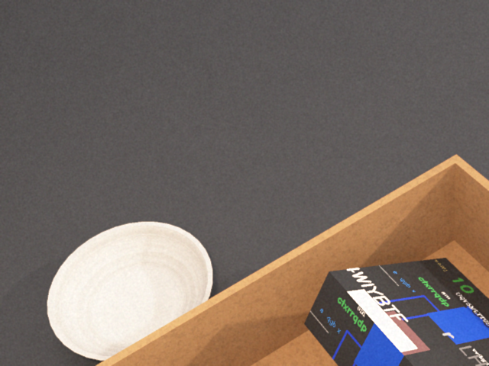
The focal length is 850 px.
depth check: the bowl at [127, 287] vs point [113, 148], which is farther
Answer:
point [113, 148]
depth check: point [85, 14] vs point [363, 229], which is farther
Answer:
point [85, 14]
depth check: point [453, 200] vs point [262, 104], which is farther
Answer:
point [262, 104]
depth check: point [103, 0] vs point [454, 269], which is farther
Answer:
point [103, 0]
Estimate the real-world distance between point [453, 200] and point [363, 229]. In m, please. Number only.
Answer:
0.069
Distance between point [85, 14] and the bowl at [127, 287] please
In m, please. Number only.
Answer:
0.335
